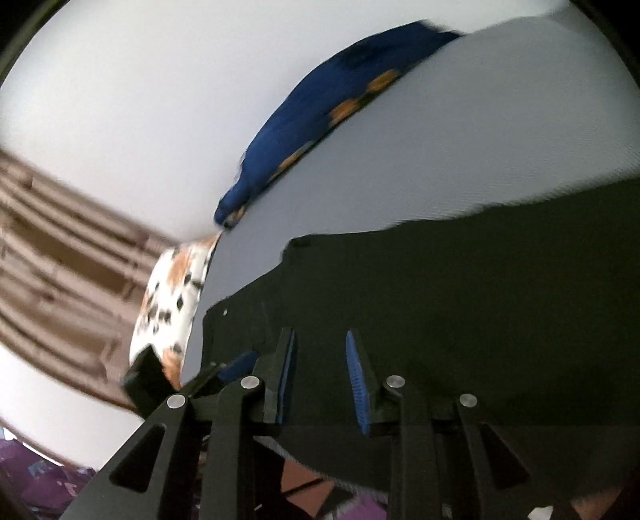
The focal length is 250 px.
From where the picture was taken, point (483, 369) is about 0.11 meters away.
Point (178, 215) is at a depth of 0.99 meters.
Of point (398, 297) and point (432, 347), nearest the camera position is point (432, 347).
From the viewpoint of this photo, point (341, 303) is 0.22 meters away.
